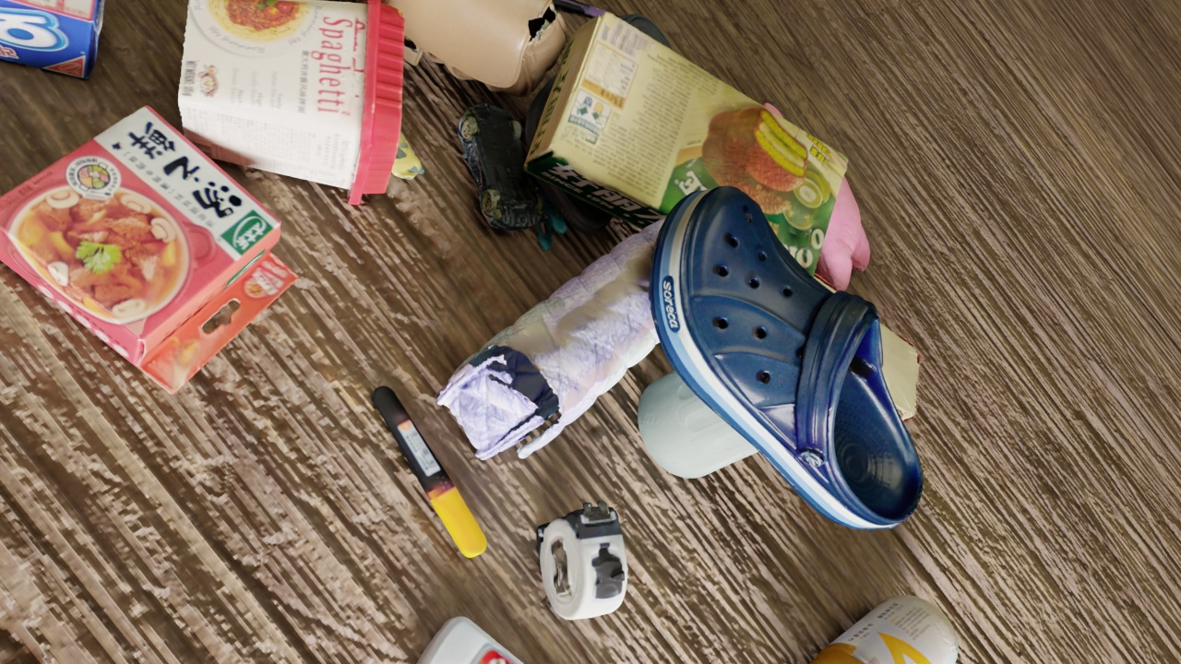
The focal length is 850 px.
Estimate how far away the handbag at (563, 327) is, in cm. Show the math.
Edge pixels: (437, 398), (660, 230)
Actual span across the view ≈ 18.6 cm
Span in pixels = sqrt((660 - 437)^2 + (398 - 230)^2) = 279 px
Depth = focal length * actual span / span in pixels = 850 * 18.6 / 279 = 56.7 cm
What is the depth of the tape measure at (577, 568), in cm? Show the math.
Edge pixels: (584, 503), (584, 619)
Actual span across the view ≈ 7.4 cm
Span in pixels = 619 - 503 = 116 px
Depth = focal length * actual span / span in pixels = 850 * 7.4 / 116 = 54.2 cm
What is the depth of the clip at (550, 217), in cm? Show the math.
Edge pixels: (548, 194), (541, 248)
Actual span across the view ≈ 4.3 cm
Span in pixels = sqrt((548 - 541)^2 + (248 - 194)^2) = 54 px
Depth = focal length * actual span / span in pixels = 850 * 4.3 / 54 = 67.7 cm
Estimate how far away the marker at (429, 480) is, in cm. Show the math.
Edge pixels: (377, 387), (479, 555)
Actual span across the view ≈ 12.5 cm
Span in pixels = sqrt((479 - 377)^2 + (555 - 387)^2) = 197 px
Depth = focal length * actual span / span in pixels = 850 * 12.5 / 197 = 53.9 cm
